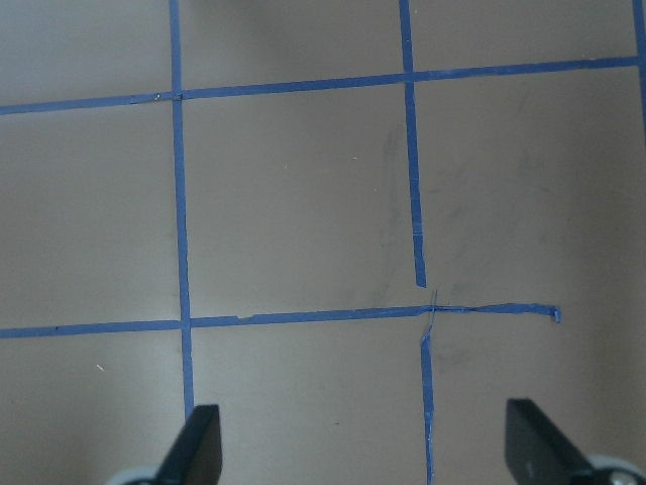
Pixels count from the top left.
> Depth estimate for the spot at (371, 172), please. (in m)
The distance from the camera to the spot at (371, 172) is 0.483 meters.
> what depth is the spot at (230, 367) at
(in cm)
From the lens, the spot at (230, 367) is about 48.5 centimeters away.
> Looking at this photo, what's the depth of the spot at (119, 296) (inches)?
The spot at (119, 296) has a depth from the camera of 19.4 inches.
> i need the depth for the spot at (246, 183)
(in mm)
The spot at (246, 183) is at a depth of 489 millimeters.
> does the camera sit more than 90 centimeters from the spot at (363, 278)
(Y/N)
N
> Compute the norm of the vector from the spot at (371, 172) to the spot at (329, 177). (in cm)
The segment joining the spot at (371, 172) and the spot at (329, 177) has a length of 4.4 centimeters.
